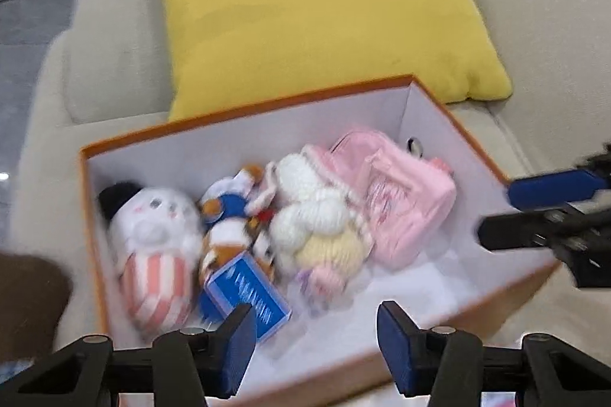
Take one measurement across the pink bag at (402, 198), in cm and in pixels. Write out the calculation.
Real size ~ 10.8 cm
Edge pixels: (355, 129), (429, 238)
Apparent size = sqrt((429 - 355)**2 + (238 - 129)**2) = 132 px
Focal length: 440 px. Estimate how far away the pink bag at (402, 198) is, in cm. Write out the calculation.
Distance = focal length * real size / apparent size = 440 * 10.8 / 132 = 36.0 cm
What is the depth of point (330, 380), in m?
0.229
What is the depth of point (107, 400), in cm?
7.4
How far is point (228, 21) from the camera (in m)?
0.436
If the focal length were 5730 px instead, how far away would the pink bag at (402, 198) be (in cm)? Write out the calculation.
Distance = focal length * real size / apparent size = 5730 * 10.8 / 132 = 468.8 cm
